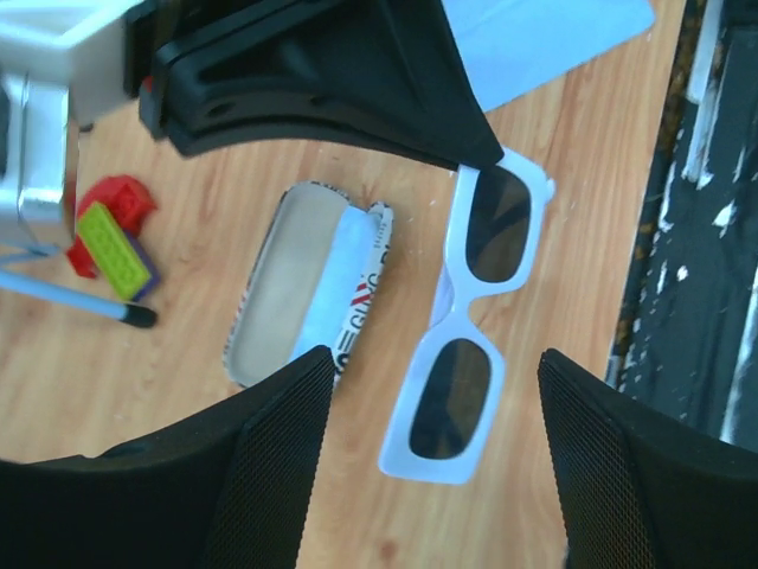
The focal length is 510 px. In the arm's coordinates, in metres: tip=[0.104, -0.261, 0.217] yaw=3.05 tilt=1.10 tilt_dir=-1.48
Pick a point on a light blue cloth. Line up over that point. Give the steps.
Light blue cloth: pixel (525, 40)
Going straight down, the gripper lands at: (491, 365)
Offset right in the picture ≈ -0.005 m (measured parallel to the ground, though from here the point appears right of the landing spot)
Offset up in the picture ≈ 0.248 m
Picture right, in the arm's axes = (cos(yaw), sin(yaw)) = (cos(3.05), sin(3.05)) = (-0.996, 0.091)
Picture up, in the arm's axes = (-sin(yaw), cos(yaw)) = (-0.091, -0.996)
Move = offset right × picture right + offset up × picture up = -0.005 × (-0.996, 0.091) + 0.248 × (-0.091, -0.996) = (-0.018, -0.247) m
New position = tip + move = (0.104, -0.261) + (-0.018, -0.247) = (0.086, -0.508) m
Distance to move = √((-0.018)² + (-0.247)²) = 0.248 m
Lined up before the move (within 0.02 m)? 0.248 ≥ 0.02, so no
